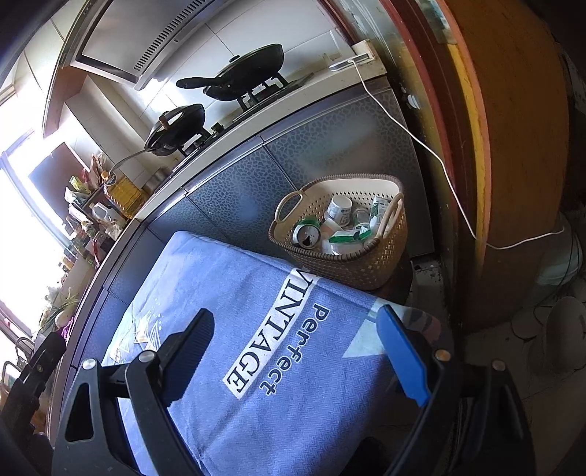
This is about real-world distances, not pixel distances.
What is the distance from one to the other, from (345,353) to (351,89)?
0.513 metres

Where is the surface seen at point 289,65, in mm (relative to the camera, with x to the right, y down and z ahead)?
(-21, -803, 736)

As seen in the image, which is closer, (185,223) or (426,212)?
(426,212)

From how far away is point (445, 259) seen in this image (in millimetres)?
602

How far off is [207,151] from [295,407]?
25.56 inches

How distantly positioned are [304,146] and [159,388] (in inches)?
23.25

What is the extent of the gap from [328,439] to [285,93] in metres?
0.665

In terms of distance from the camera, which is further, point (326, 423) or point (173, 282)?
point (173, 282)

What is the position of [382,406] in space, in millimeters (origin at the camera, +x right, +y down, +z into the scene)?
(71, 127, 140)

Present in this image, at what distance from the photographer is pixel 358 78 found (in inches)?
14.59

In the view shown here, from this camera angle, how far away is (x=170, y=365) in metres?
0.071

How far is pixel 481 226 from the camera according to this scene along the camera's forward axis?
0.970ft

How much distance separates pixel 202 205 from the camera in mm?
768

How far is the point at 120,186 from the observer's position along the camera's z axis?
3.093 feet

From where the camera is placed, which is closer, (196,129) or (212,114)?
(196,129)

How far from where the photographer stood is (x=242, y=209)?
757mm

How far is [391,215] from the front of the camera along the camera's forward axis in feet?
1.180

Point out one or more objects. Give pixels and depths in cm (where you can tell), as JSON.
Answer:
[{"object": "trash", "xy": [337, 227]}, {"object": "grey cupboards", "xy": [293, 164], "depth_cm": 59.8}, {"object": "tan basket", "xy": [366, 264], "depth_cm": 36.0}]
